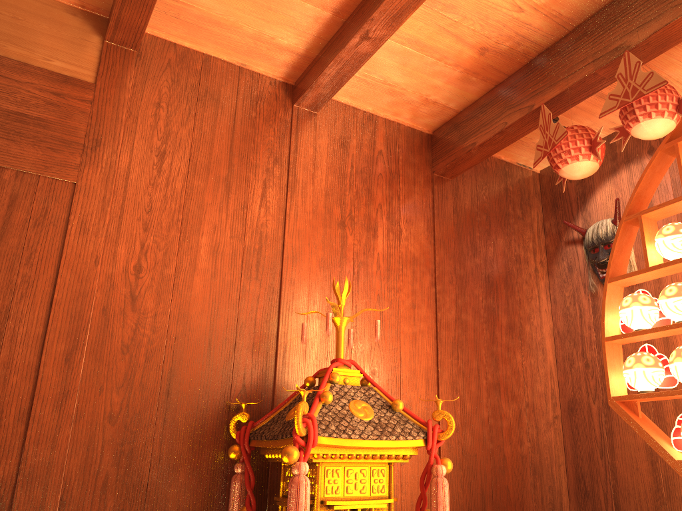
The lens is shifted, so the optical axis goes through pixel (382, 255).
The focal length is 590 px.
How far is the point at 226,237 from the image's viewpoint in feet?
7.78

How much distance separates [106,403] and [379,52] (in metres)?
1.75

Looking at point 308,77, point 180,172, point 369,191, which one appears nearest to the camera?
point 180,172

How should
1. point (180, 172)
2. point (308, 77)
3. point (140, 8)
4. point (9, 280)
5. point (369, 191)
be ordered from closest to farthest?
point (9, 280) → point (140, 8) → point (180, 172) → point (308, 77) → point (369, 191)

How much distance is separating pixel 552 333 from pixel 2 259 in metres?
2.59

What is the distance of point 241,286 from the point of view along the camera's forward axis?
2347mm

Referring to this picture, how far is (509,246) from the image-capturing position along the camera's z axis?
3259mm

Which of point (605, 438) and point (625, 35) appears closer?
point (625, 35)

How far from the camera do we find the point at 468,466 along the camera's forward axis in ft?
8.86

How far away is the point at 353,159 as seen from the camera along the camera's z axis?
2.84 m

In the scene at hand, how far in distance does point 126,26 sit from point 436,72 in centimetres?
130

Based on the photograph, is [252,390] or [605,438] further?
[605,438]

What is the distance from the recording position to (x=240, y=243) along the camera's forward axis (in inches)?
94.2

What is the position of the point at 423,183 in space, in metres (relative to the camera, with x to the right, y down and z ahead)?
(0.21, -0.37, 3.04)

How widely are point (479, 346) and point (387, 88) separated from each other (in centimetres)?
134

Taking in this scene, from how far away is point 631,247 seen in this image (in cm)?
232

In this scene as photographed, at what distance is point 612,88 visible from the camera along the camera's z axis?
280 cm

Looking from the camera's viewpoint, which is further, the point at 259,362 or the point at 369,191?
the point at 369,191

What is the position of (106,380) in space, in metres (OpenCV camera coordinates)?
(-0.93, 0.42, 1.99)

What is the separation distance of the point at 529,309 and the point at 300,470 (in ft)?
6.16

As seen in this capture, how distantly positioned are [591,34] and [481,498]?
6.73 feet

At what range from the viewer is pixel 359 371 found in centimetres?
211

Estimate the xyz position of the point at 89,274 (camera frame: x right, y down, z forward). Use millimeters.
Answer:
(-1018, 66, 2047)
